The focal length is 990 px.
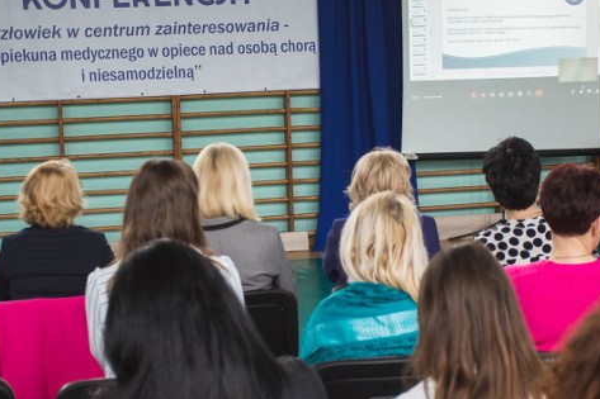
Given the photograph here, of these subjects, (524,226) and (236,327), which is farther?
(524,226)

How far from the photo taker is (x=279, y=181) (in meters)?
8.95

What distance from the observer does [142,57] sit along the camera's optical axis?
8.42 meters

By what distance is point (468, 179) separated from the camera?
9.25 metres

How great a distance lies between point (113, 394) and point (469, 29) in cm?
740

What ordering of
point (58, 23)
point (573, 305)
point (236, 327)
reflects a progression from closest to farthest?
point (236, 327) < point (573, 305) < point (58, 23)

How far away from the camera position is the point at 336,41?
8685 millimetres

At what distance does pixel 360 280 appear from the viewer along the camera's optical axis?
2891 millimetres

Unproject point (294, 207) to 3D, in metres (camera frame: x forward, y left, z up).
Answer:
(9.03, 0.05, -0.07)

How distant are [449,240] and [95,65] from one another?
11.7 ft

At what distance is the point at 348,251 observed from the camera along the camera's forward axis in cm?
292

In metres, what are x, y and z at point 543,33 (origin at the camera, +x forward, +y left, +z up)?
(8.86, -2.16, 1.47)

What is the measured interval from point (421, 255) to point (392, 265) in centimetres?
10

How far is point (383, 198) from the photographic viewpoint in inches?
114

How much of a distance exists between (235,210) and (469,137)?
17.4 feet

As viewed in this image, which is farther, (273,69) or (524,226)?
(273,69)

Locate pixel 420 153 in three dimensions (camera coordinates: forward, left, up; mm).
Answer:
(8859, -1073, 406)

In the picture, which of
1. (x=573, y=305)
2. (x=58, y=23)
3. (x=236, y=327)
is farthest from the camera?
(x=58, y=23)

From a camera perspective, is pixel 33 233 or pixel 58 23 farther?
pixel 58 23

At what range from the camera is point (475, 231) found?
30.2 ft

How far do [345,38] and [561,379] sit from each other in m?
7.62

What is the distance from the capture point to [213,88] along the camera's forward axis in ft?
28.2

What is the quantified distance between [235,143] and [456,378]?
700 centimetres
